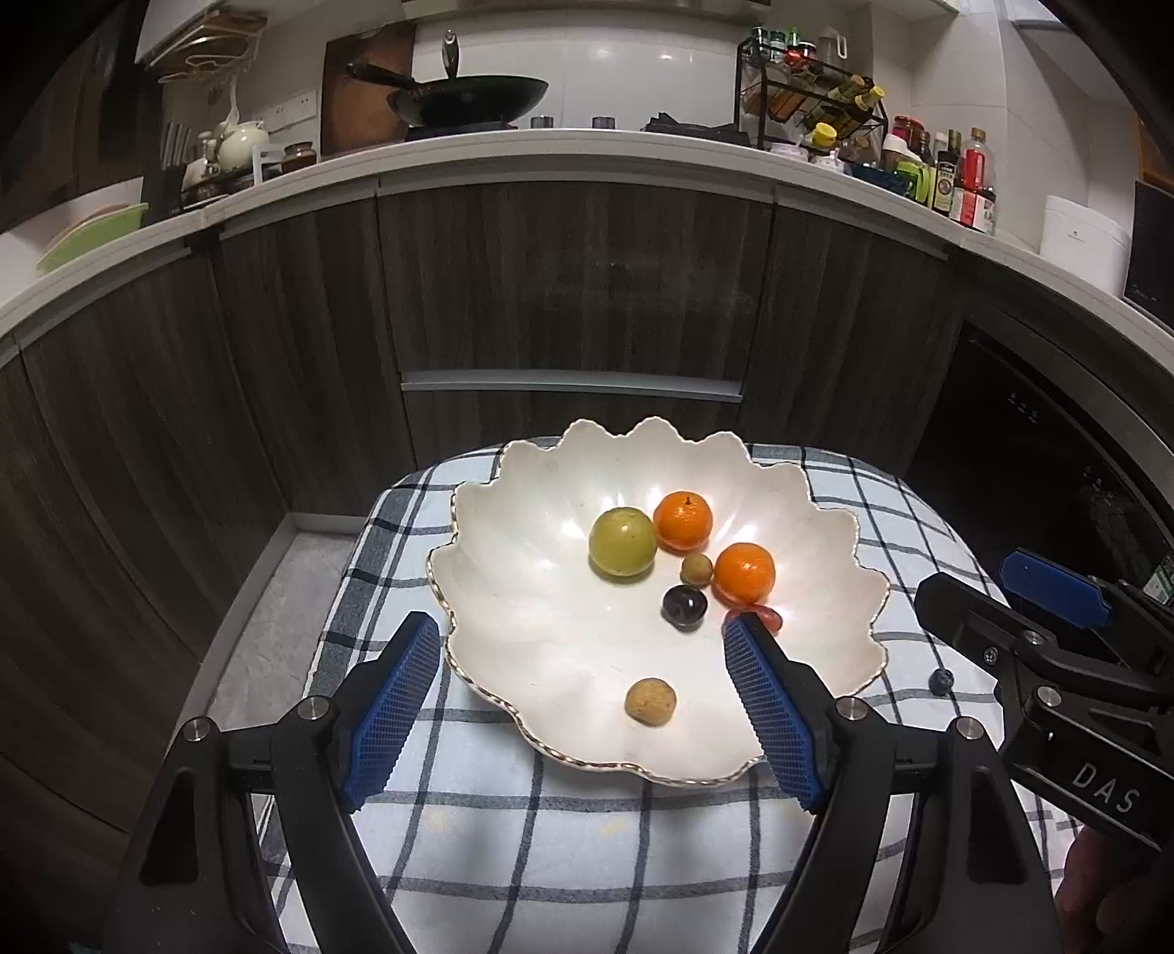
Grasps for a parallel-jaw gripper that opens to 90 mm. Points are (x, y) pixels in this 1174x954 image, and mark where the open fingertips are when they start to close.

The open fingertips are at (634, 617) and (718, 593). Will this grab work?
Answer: No

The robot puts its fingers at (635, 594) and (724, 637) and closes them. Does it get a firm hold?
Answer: Yes

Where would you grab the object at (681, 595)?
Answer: [[647, 601], [716, 625]]

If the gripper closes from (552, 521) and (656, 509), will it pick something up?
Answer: No

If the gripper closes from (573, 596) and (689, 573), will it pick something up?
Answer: No

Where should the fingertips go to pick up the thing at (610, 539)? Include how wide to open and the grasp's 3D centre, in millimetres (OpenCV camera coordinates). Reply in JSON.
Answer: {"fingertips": [[564, 553], [675, 551]], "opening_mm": 80, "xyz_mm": [28, 38, 320]}

